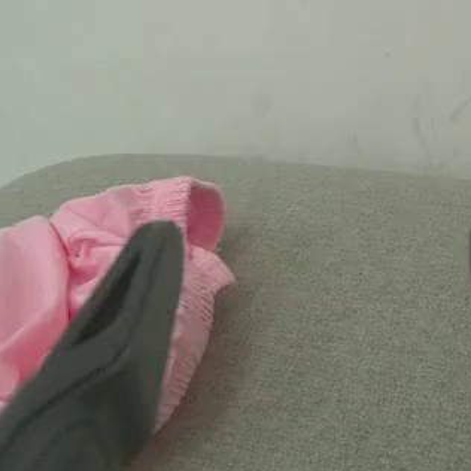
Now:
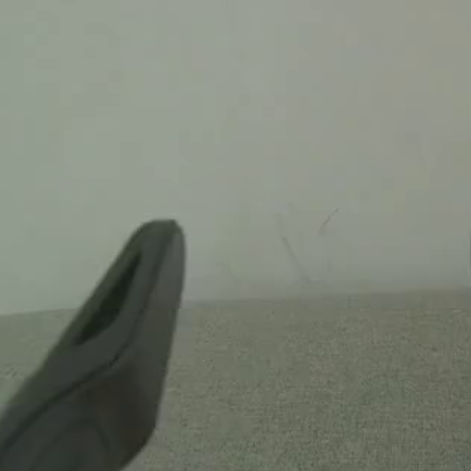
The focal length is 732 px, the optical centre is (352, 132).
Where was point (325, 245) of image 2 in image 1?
[454, 131]
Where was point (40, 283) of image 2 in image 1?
[174, 130]
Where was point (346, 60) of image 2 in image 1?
out of view
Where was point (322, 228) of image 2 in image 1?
[455, 114]
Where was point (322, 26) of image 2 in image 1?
out of view
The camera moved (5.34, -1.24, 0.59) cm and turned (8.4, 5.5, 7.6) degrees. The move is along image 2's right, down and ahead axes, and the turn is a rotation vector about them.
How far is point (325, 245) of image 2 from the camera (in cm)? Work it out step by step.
Same point in image 1: (454, 131)
Lens distortion: small
Without the rotation = (454, 131) rotated by (-8.4, -5.5, -7.6) degrees = (390, 229)
Parallax in x = 390 - 325 = 65 px
Pixels from centre = 390 - 352 = 38 px
Depth = (focal length × move right - pixels from centre × move ahead) / parallax = (732 × 5.34 - 38 × 0.59) / 65 = (3908.88 - 22.42) / 65 = 3886.46 / 65 = 59.8 cm
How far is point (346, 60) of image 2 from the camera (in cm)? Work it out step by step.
Same point in image 1: out of view, so can't triangulate
Depth by eye ≈ 52.7 cm
